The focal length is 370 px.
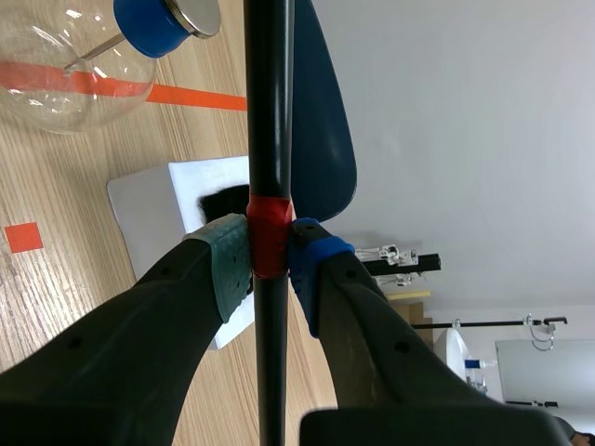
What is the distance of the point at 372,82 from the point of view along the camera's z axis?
123.9cm

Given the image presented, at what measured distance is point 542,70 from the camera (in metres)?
1.103

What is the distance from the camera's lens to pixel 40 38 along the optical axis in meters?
0.226

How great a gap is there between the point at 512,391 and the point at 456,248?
1078 millimetres

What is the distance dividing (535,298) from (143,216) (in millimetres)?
2311

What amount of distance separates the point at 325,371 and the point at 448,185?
1.140 meters

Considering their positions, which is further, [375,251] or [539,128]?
[375,251]

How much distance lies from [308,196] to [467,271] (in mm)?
1626

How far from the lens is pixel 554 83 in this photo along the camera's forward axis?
112.3 cm

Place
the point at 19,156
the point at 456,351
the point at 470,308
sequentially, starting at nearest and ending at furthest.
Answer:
the point at 19,156
the point at 456,351
the point at 470,308

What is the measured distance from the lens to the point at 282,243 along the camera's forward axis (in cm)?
12.3

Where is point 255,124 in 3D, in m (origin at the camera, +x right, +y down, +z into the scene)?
(-0.014, -0.029, 0.108)

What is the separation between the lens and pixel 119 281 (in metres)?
0.311

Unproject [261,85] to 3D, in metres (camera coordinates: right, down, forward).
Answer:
(-0.012, -0.038, 0.102)

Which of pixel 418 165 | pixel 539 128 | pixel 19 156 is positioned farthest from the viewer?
pixel 418 165

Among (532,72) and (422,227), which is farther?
(422,227)

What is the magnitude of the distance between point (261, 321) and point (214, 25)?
184mm

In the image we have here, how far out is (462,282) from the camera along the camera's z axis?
2.074 meters

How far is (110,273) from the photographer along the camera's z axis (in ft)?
0.997

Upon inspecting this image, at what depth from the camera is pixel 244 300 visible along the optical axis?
0.326 metres

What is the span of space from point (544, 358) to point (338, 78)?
199.1 centimetres

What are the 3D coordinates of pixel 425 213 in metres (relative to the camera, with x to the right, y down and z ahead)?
(0.561, -0.037, 1.672)
